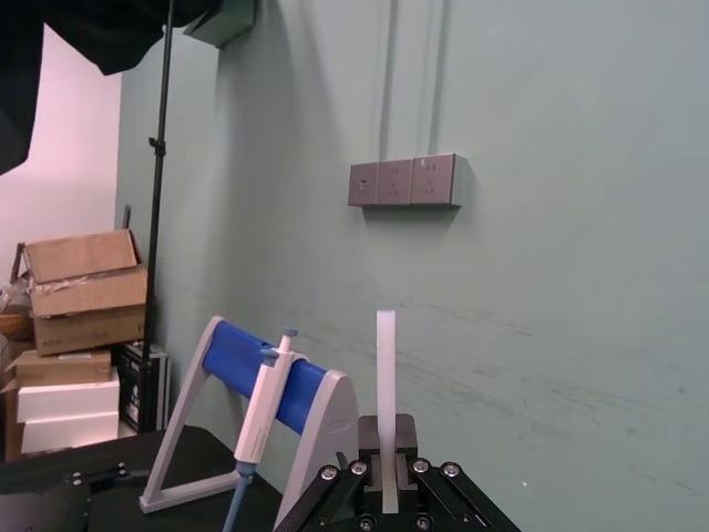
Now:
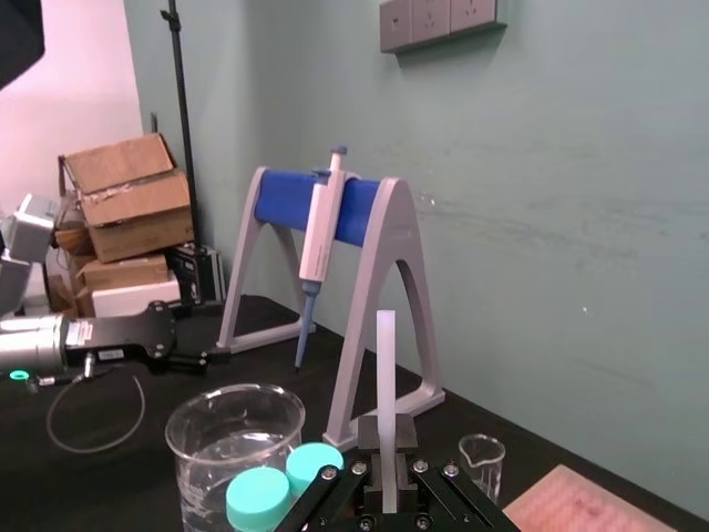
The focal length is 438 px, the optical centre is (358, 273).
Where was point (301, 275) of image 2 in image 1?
[237, 454]
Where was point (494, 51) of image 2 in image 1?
[449, 225]
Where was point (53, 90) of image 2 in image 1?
[31, 173]
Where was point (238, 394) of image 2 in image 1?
out of view
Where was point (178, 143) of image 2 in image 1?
[147, 238]
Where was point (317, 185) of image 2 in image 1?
[264, 366]
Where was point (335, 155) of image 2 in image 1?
[285, 337]
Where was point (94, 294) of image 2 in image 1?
[22, 390]
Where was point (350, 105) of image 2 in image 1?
[316, 243]
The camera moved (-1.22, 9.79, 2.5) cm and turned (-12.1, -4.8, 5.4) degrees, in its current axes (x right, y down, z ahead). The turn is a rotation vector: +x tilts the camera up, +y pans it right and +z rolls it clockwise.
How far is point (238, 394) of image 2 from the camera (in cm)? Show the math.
Match in image 1: out of view, so can't triangulate
Depth: about 34.7 cm
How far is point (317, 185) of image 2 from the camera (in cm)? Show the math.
Match in image 1: (264, 366)
Lens distortion: small
Without the rotation = (264, 366) rotated by (12.1, 4.8, -5.4) degrees = (308, 278)
Shift in y = 278 - 185 = 93 px
Pixels from centre = 278 - 273 = 5 px
Depth = (focal length * move down - pixels from centre * move ahead) / shift = (438 * 9.79 - 5 * 2.5) / 93 = (4288.02 - 12.5) / 93 = 4275.52 / 93 = 46.0 cm
